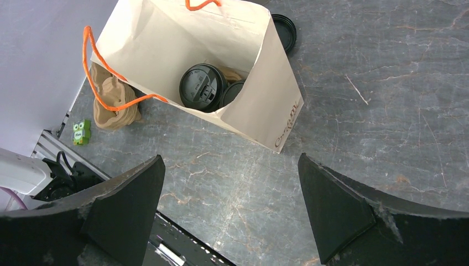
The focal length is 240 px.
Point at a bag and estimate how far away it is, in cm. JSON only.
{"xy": [160, 38], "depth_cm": 37.3}
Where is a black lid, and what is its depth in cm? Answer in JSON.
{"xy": [202, 86], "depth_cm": 41.6}
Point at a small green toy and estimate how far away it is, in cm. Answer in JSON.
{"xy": [82, 133], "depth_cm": 66.6}
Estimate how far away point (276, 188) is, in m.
0.451
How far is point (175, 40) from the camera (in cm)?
39.6
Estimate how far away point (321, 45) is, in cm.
47.2
